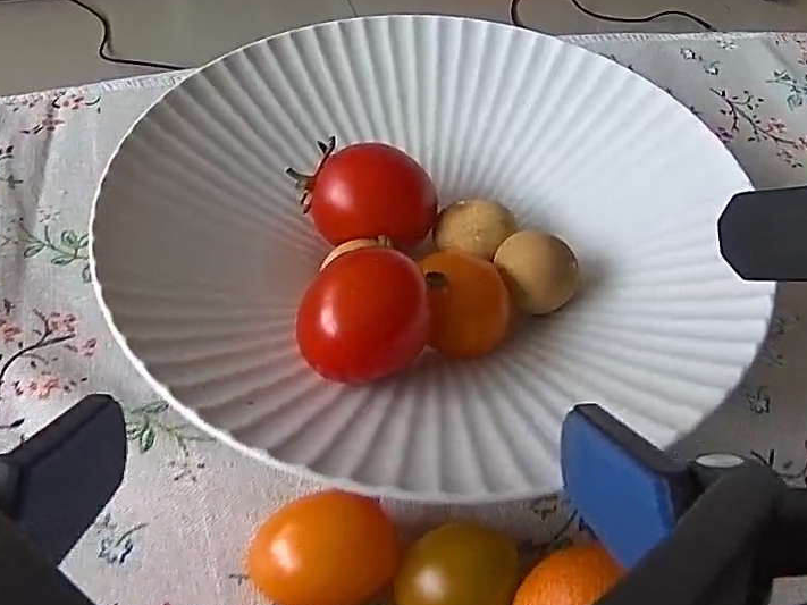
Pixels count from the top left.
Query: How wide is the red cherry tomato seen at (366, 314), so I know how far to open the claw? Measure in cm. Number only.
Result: 3.5
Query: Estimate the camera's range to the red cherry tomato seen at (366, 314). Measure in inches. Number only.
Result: 8.6
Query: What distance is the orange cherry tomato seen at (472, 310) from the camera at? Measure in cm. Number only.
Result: 24.0
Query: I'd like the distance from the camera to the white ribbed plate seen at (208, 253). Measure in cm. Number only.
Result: 26.4
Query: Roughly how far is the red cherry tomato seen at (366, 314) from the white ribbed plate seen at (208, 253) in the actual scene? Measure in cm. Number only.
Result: 6.8
